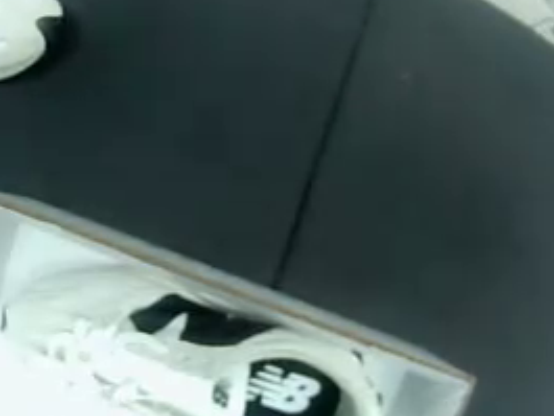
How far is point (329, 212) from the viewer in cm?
37.1

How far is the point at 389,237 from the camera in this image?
0.374 metres

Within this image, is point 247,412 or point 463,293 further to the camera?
point 463,293

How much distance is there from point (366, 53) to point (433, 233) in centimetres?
17.3

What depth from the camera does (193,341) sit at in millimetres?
268

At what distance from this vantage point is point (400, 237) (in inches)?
14.78

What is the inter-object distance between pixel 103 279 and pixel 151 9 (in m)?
0.249

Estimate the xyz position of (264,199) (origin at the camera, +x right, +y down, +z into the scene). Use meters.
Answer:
(-0.010, -0.007, 0.366)

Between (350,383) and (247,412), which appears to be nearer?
(350,383)

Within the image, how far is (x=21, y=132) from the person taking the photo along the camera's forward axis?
1.150 ft

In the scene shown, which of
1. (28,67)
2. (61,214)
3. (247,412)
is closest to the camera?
(247,412)

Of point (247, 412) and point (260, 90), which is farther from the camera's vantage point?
point (260, 90)

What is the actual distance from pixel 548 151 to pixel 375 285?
24.4cm

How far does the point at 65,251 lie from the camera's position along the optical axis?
1.118 ft

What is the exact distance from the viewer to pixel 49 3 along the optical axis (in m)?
0.323

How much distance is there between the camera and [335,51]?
1.262 ft

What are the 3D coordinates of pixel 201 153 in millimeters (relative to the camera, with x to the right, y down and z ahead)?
(-62, -46, 364)

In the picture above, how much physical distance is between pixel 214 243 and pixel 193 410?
0.142m

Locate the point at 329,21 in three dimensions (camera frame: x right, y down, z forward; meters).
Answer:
(0.051, -0.175, 0.387)

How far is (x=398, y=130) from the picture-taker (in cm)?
38.4

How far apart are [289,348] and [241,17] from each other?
0.288m

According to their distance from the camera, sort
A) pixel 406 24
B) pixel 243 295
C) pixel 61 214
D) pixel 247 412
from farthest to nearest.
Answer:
pixel 406 24
pixel 61 214
pixel 247 412
pixel 243 295

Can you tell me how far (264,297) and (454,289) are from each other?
0.639 feet
